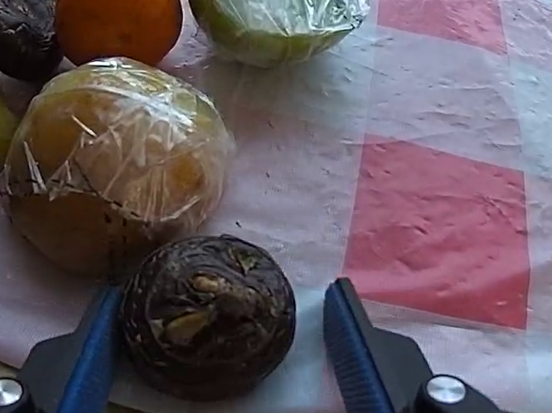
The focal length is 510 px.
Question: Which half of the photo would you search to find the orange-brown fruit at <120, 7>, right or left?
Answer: Left

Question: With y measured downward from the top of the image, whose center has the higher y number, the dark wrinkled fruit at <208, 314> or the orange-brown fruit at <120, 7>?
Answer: The dark wrinkled fruit

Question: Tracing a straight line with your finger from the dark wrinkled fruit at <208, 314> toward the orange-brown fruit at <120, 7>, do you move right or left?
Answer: Left

